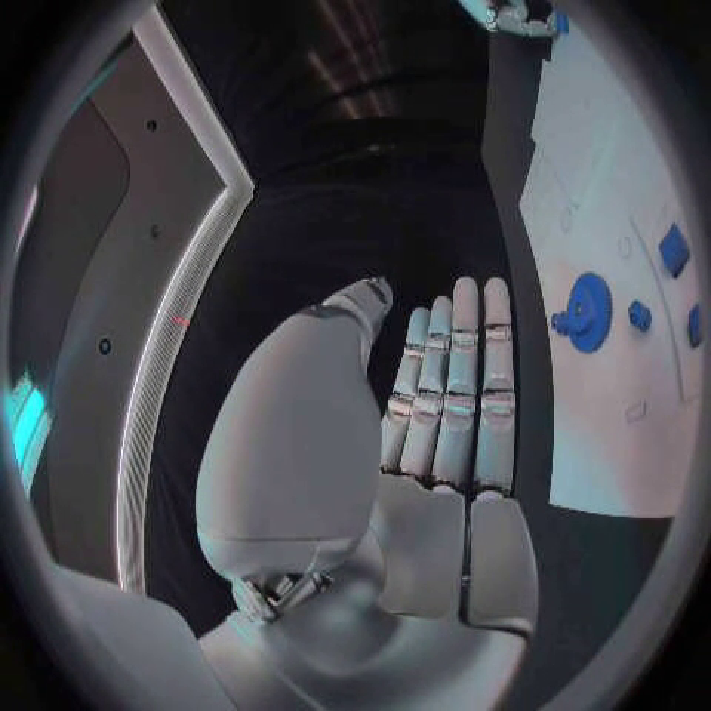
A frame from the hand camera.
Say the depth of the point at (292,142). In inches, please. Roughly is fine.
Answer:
About 41 in
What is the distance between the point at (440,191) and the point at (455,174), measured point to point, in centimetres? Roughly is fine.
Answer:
About 16 cm
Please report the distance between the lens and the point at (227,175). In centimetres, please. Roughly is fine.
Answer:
About 118 cm
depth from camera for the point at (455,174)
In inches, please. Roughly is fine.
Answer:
About 32 in
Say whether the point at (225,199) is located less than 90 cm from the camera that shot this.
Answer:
No
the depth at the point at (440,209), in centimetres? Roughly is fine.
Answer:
About 77 cm
